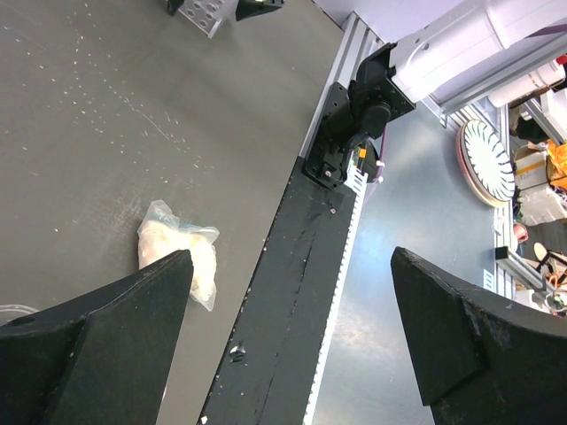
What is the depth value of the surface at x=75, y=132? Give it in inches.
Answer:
around 13.0in
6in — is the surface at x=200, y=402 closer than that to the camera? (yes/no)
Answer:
no
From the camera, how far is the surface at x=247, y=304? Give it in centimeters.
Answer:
around 38.3cm
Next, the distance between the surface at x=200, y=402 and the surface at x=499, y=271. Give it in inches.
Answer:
around 26.3in
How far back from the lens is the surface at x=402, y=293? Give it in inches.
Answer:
around 5.3in
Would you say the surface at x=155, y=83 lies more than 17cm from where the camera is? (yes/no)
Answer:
yes
